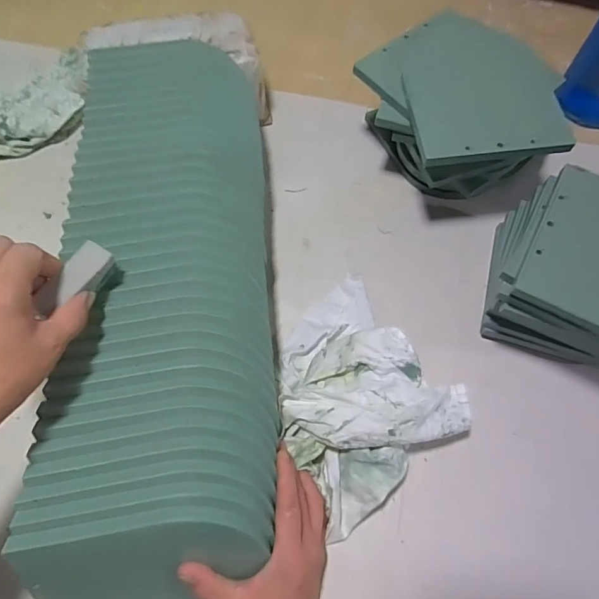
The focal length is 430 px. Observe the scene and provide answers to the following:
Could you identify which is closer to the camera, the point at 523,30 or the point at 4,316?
the point at 4,316

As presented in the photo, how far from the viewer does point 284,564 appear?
1.093ft

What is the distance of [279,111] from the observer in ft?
1.971

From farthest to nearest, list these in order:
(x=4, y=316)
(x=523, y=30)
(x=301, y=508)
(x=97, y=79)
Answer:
1. (x=523, y=30)
2. (x=97, y=79)
3. (x=301, y=508)
4. (x=4, y=316)

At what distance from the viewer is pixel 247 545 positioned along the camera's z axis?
0.328 metres

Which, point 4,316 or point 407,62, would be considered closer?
point 4,316

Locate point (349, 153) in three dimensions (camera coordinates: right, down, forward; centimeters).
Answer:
(6.8, -19.8, 58.6)

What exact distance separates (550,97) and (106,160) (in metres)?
0.452

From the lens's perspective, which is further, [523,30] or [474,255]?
[523,30]

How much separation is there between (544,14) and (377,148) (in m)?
0.400

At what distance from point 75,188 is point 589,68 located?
634mm

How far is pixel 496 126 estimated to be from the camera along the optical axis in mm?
428

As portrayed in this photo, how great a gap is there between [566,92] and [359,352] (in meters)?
0.492

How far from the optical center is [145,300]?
374 millimetres

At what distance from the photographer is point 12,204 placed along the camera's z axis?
55.0cm

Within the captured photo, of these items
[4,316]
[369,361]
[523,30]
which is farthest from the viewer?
[523,30]

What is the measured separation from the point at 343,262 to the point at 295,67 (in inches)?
12.79

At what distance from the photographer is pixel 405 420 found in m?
0.385

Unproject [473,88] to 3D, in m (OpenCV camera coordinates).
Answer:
(0.185, -0.223, 0.456)

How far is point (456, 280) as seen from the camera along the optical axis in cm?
49.4

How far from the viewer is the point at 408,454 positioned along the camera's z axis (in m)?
0.427

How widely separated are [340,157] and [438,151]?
0.199 m

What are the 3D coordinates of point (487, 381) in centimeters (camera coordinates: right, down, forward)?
(20.0, 8.7, 45.6)
